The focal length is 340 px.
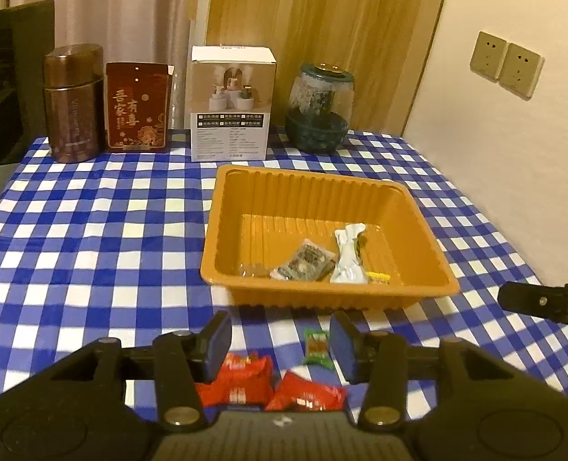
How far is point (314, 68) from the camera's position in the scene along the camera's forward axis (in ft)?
1.865

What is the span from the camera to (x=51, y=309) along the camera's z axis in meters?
0.292

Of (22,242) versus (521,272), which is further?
(521,272)

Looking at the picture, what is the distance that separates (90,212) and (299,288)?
0.314 m

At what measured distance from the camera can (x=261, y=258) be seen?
414 millimetres

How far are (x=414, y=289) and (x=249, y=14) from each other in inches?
21.29

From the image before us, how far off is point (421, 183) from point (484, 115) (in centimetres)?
19.5

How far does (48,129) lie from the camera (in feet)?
1.508

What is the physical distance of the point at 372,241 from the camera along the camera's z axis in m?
0.471

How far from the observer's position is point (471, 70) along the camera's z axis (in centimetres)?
56.8

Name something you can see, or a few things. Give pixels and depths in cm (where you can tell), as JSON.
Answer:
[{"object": "dark crinkly packet", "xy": [307, 262], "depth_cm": 38.8}, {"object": "blue-and-white checked cloth", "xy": [76, 239], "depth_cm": 37.5}, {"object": "orange tray", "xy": [246, 202], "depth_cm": 46.4}, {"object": "brown metal tin", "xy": [73, 102], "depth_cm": 44.1}, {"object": "small yellow sweet", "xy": [378, 275]}, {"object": "clear jar", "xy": [321, 107]}]

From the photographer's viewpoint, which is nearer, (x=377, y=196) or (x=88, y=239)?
(x=88, y=239)

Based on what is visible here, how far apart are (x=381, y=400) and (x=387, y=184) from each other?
44.4 centimetres

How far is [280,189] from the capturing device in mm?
461

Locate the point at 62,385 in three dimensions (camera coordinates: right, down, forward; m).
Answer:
(-0.051, 0.035, 0.060)

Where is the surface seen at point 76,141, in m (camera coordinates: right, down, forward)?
(-0.345, -0.151, 0.482)

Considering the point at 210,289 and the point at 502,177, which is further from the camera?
the point at 502,177

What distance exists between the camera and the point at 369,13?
58.4 cm
